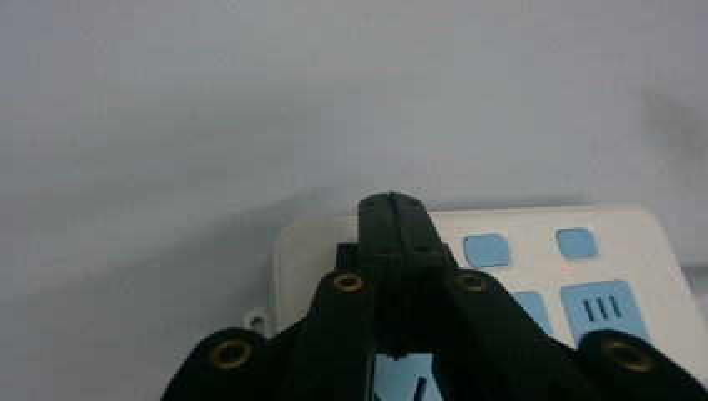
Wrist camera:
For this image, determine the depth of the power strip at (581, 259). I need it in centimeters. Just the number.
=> 13.8
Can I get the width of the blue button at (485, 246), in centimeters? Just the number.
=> 1.1
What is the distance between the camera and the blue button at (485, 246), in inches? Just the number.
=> 5.1
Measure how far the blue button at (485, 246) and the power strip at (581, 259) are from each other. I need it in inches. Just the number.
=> 1.7
